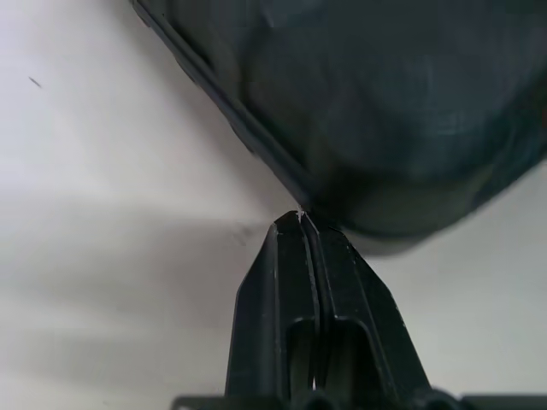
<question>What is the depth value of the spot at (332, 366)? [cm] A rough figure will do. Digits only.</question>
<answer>6</answer>
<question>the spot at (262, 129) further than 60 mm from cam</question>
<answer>Yep.</answer>
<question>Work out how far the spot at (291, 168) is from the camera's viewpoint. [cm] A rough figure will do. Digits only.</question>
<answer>9</answer>
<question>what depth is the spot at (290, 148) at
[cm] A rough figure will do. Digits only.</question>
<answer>9</answer>
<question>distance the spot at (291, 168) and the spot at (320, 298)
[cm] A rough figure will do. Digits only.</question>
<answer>4</answer>
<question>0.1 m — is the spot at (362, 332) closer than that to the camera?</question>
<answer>Yep.</answer>
